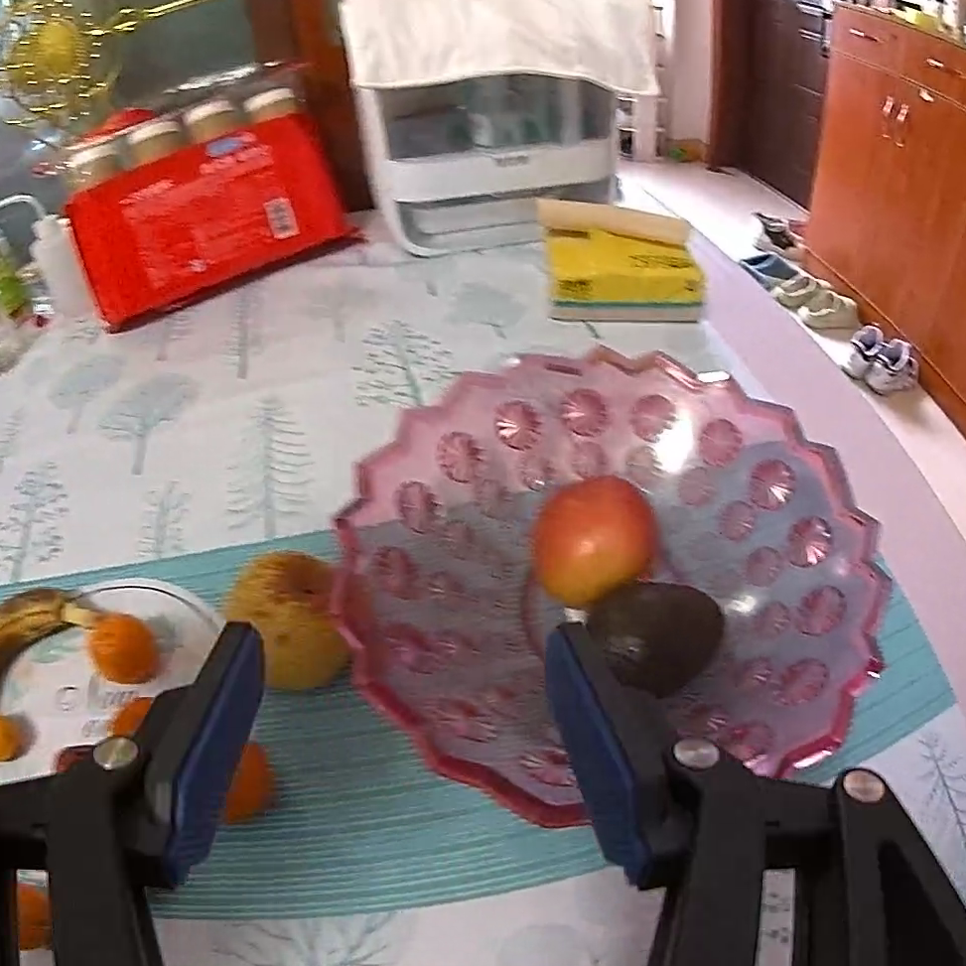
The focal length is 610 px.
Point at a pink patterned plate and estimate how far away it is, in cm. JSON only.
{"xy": [442, 609], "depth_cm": 29.8}
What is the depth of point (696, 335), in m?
0.468
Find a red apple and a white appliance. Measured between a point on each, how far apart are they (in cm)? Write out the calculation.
Red apple: pixel (597, 528), depth ≈ 27.5 cm
White appliance: pixel (491, 75), depth ≈ 48.0 cm
Difference in the image plane ≈ 40.2 cm
Depth difference = 48.0 - 27.5 = 20.5 cm
Total distance = √(difference in the image plane² + depth difference²) = √(40.2² + 20.5²) = 45.1 cm
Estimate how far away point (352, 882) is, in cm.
23.4
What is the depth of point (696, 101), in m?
2.518
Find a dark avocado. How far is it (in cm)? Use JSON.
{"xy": [657, 635], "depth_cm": 24.4}
